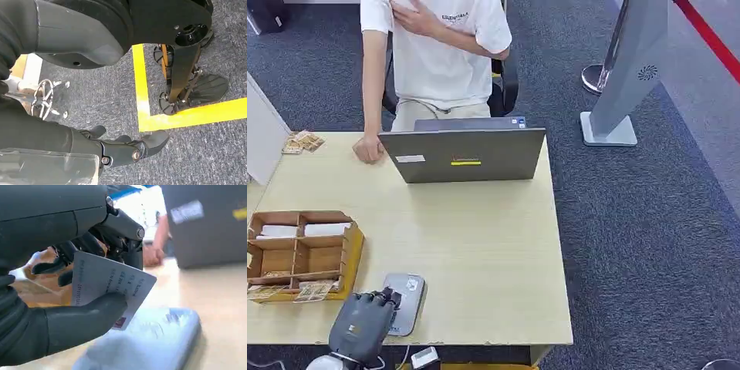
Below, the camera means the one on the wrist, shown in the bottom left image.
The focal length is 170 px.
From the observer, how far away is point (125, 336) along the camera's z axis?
0.546ft

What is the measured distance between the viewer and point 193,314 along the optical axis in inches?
6.82

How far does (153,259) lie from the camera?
22.90 inches

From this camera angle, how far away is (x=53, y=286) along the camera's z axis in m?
0.284

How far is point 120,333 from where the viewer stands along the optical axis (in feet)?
0.570

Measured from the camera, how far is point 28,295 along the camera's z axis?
27.0 cm

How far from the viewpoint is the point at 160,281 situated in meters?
0.397
